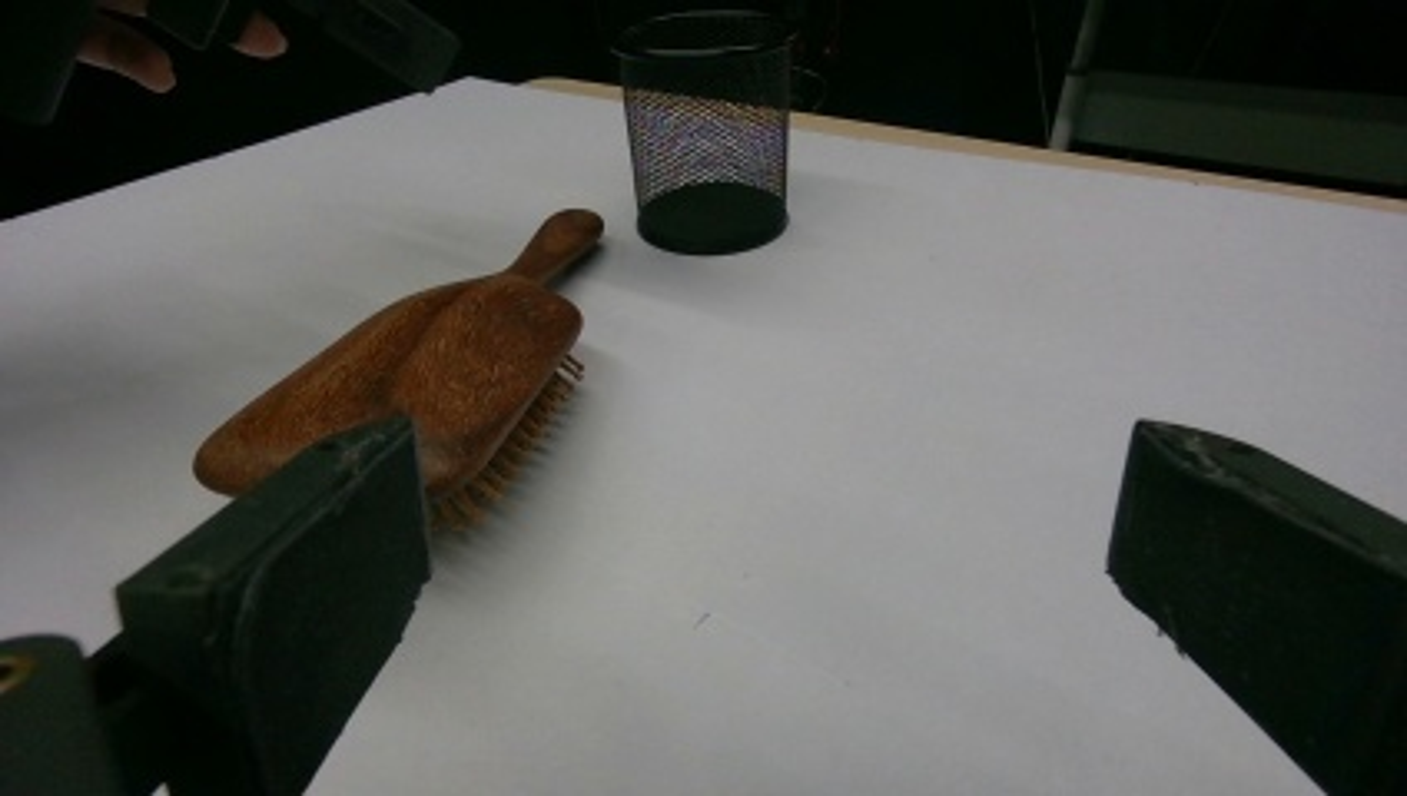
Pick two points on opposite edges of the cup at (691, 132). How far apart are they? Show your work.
Actual size ≈ 7.7 cm
Edge pixels: (628, 132), (788, 132)
Size in the image = 788 − 628 = 160 px
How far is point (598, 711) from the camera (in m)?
0.178
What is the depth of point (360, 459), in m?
0.073
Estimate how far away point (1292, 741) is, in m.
0.067
